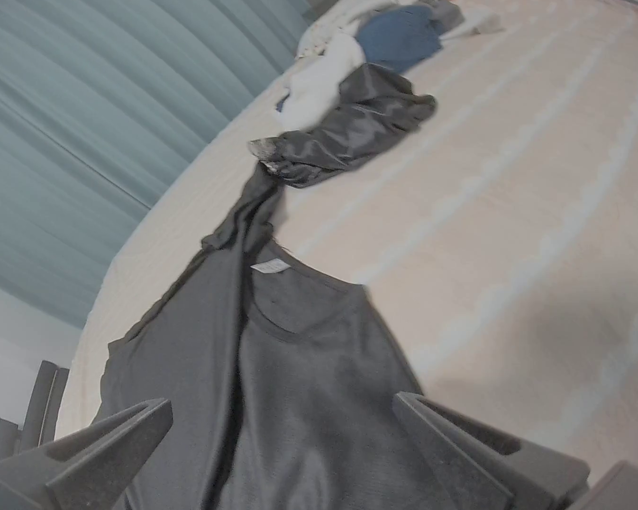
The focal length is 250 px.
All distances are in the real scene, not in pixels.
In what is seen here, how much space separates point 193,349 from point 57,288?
2.37 metres

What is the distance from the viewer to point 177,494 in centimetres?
14.1

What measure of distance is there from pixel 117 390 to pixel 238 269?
1.126 ft

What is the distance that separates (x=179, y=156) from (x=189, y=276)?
1327 millimetres

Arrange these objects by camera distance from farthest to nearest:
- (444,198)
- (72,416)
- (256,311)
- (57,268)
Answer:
(57,268), (72,416), (256,311), (444,198)

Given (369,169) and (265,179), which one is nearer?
(369,169)

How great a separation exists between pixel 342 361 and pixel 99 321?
96.7 centimetres

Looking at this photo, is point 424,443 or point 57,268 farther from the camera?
point 57,268

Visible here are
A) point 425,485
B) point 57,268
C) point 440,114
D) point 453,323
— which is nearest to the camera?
point 425,485

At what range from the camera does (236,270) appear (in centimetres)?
25.6

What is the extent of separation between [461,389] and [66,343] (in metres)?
2.86

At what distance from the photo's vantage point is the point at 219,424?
159mm

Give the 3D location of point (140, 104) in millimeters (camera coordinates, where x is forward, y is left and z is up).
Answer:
(1048, 966, 893)

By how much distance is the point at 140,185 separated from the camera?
1.30 m

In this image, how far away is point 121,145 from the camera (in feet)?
3.68

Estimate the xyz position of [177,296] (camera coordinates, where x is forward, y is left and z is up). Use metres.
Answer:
(0.352, 0.228, -0.065)

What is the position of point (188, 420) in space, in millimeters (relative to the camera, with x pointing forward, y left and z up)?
(190, 126, -166)

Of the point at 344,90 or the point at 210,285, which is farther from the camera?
the point at 210,285

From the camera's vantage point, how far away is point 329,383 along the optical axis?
0.490ft

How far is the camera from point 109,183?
1202mm

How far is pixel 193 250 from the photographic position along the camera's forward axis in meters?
0.42

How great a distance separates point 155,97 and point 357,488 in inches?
66.38

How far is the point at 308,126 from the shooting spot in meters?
0.31
